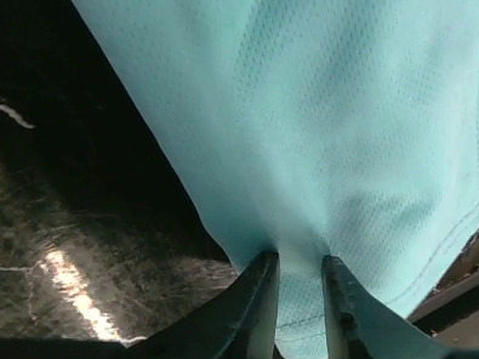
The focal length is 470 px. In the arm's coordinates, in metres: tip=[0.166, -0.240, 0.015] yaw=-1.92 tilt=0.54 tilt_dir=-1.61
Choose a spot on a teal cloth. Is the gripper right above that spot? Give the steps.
Teal cloth: pixel (307, 56)
Where the gripper would land: (296, 267)
Gap right in the picture ≈ 0.003 m
Gap up in the picture ≈ 0.069 m
Picture right, in the arm's axes = (cos(yaw), sin(yaw)) = (cos(-1.92), sin(-1.92)) = (-0.342, -0.940)
Picture up, in the arm's axes = (-sin(yaw), cos(yaw)) = (0.940, -0.342)
Move = gap right × picture right + gap up × picture up = 0.003 × (-0.342, -0.940) + 0.069 × (0.940, -0.342) = (0.064, -0.026) m
New position = tip + move = (0.166, -0.240) + (0.064, -0.026) = (0.230, -0.266) m
Distance to move = √(0.064² + (-0.026)²) = 0.069 m
Lined up (within 0.02 m)? 0.069 ≥ 0.02, so no
